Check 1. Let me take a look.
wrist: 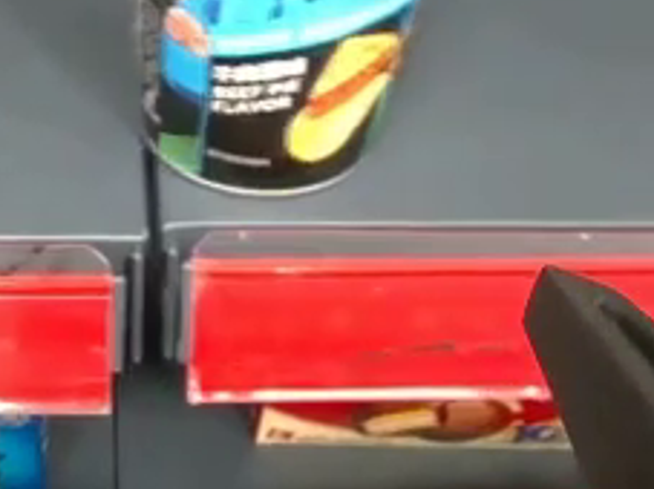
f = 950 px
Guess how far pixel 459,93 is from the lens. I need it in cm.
28.0
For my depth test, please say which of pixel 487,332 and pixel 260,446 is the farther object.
pixel 260,446
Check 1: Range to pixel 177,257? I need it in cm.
23.5
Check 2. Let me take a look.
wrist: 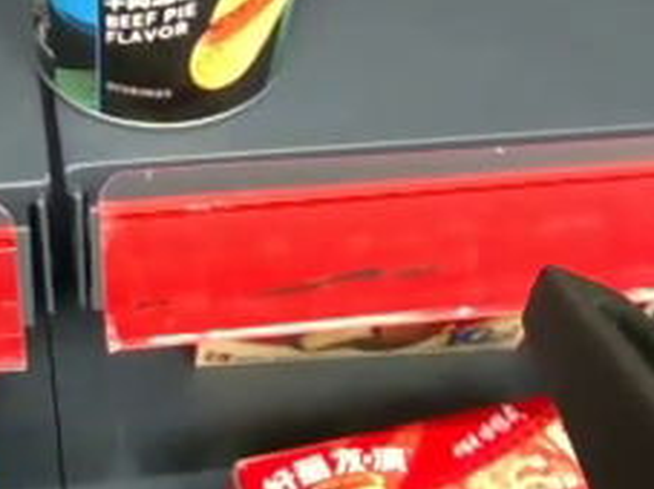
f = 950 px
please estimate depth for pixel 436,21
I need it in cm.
26.2
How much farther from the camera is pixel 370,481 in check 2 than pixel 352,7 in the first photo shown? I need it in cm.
26.8
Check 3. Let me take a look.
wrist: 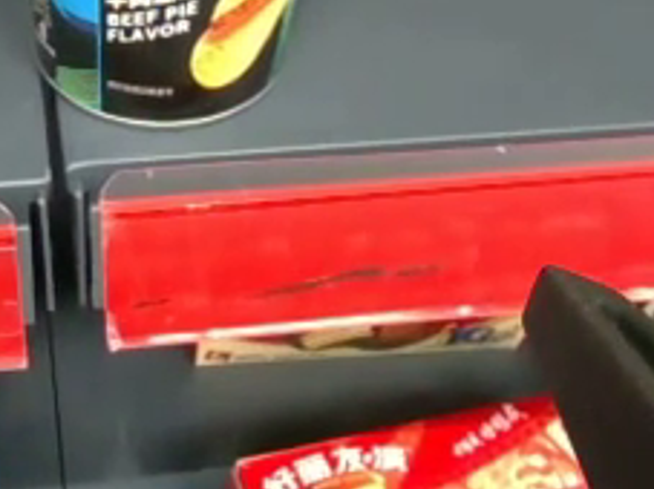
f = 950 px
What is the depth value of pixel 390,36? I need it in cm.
25.6
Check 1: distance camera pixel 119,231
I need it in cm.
23.0
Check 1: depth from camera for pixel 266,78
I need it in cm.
21.8
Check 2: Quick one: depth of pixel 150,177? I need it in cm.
22.0
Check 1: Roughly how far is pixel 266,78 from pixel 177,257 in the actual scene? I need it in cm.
4.9
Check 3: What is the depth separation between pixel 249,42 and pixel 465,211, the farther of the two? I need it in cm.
3.3
